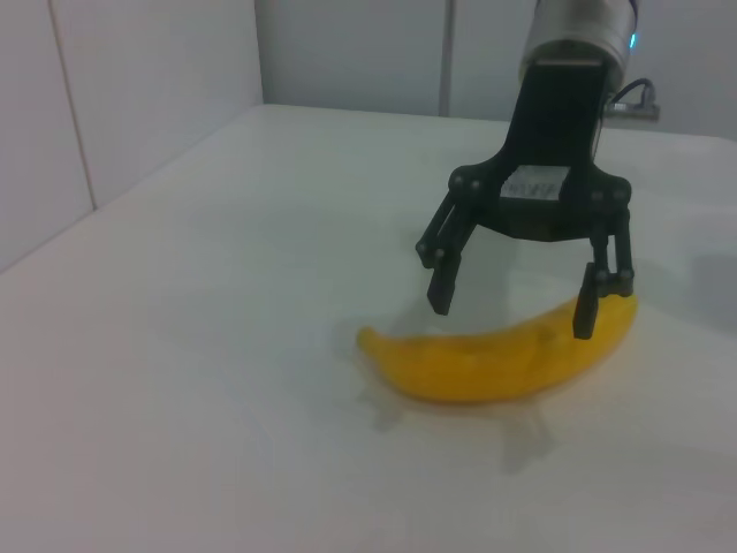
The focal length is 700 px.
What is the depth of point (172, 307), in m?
0.48
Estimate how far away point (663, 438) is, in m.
0.36
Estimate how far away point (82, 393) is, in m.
0.40
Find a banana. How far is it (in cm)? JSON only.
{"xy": [489, 366], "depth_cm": 37.8}
